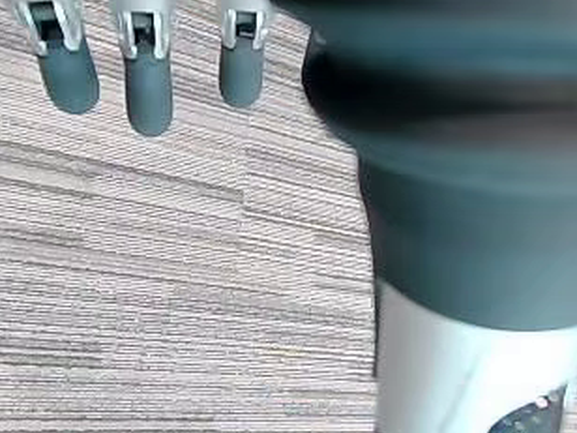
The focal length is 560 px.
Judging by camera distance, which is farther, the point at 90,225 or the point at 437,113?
the point at 90,225

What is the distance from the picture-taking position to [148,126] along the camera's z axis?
0.651 feet

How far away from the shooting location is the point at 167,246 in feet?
2.106

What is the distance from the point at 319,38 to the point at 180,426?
0.624 meters

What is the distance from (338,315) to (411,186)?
70.2 centimetres

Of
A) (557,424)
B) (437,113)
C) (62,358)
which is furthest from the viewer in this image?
(62,358)

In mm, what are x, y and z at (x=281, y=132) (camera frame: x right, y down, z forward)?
(-12, -113, 751)

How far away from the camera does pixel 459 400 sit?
0.079 meters

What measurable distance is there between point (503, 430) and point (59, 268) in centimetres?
56.5

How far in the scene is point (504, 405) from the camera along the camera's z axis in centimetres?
7.8

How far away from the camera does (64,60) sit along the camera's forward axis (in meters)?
0.158

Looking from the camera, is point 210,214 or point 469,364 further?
point 210,214

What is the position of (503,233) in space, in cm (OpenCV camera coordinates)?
(2.5, 0.2, 7.0)

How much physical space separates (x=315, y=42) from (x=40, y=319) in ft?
1.844

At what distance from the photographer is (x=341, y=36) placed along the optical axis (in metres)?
0.067

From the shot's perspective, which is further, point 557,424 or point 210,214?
point 210,214

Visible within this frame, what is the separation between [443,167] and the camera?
0.068 metres

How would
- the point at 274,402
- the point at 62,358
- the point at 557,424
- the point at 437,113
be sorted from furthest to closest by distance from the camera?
the point at 274,402
the point at 62,358
the point at 557,424
the point at 437,113

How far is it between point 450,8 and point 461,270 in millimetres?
32

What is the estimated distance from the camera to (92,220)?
0.599 m

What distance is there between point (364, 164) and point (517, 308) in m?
0.026

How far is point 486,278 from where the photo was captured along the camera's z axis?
7.2 cm

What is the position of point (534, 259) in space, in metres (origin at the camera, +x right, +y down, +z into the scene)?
(0.029, 0.005, 0.069)
